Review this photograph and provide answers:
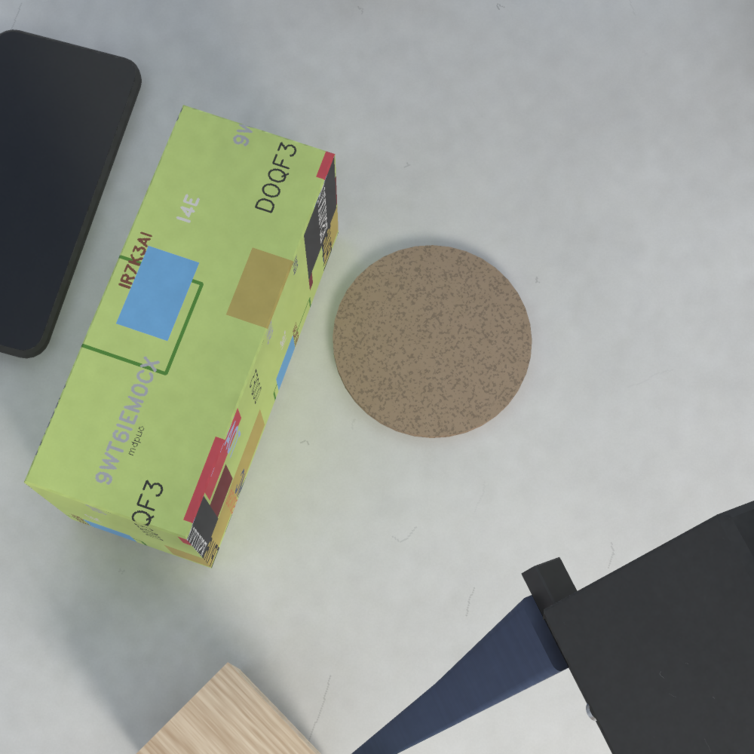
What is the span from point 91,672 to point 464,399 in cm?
20.0

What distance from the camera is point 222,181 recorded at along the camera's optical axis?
0.531 metres

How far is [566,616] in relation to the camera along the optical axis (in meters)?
0.349

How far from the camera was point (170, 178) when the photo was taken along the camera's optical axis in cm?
53.1

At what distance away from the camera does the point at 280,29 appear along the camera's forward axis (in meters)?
0.647

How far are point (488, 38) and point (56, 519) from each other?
30.5 centimetres

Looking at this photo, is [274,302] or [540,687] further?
[540,687]

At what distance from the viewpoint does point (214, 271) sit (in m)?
0.521

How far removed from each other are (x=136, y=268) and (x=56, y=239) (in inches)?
4.07

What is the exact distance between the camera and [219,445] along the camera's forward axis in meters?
0.503

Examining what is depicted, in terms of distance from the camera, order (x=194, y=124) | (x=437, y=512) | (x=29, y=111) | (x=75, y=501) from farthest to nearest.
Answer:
(x=29, y=111), (x=437, y=512), (x=194, y=124), (x=75, y=501)

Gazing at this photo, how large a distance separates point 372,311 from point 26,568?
18.9cm

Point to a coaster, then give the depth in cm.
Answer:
(432, 341), 60.2 cm

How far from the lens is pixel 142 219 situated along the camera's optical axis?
1.728 ft

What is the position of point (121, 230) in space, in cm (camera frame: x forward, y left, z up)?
(61.9, 11.9, 6.8)

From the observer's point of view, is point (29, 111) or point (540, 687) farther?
point (29, 111)

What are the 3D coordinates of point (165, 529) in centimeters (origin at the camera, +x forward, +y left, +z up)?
(49.5, 7.8, -5.7)

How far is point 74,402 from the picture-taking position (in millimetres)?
507
